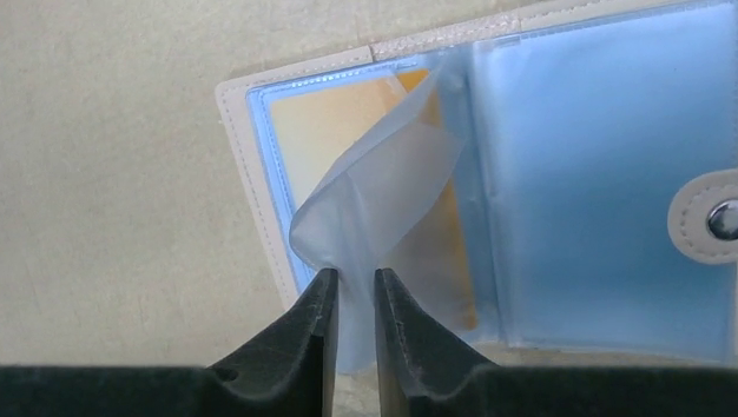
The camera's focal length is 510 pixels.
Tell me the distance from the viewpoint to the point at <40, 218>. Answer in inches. Roughly 9.4 inches.
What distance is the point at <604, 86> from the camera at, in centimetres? Roughly 13.7 centimetres.
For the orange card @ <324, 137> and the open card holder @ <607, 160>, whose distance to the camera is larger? The orange card.
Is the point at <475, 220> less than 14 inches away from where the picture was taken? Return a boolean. True
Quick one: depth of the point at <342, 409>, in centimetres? Roughly 21.3 centimetres.
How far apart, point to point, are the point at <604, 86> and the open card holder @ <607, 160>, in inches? Roughly 0.8 inches.
